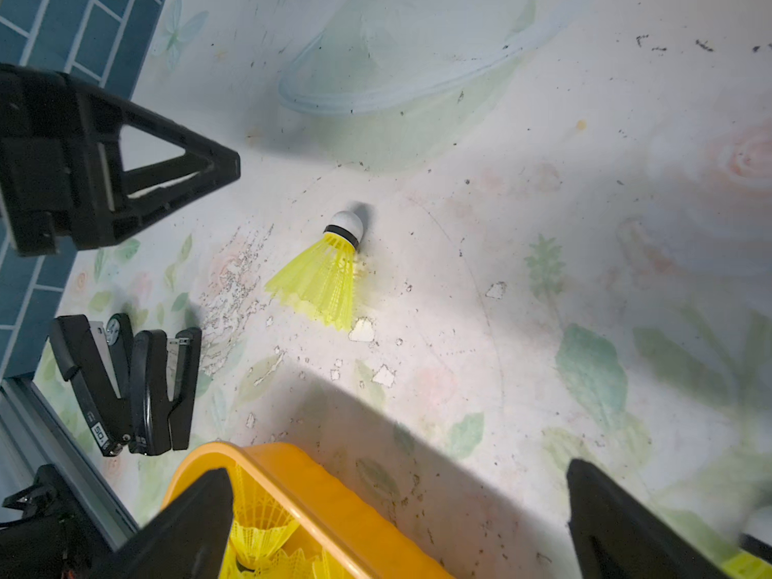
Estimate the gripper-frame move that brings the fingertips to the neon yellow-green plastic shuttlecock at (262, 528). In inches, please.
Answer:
left 3.0 inches, down 5.1 inches, forward 2.4 inches
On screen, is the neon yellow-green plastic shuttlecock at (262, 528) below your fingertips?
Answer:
yes
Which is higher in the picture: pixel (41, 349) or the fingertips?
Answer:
pixel (41, 349)
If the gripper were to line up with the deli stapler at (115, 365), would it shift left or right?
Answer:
left
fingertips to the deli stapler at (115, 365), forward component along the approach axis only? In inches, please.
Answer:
9.4 inches
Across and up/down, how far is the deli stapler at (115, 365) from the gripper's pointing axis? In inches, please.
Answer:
left 12.0 inches, down 6.4 inches
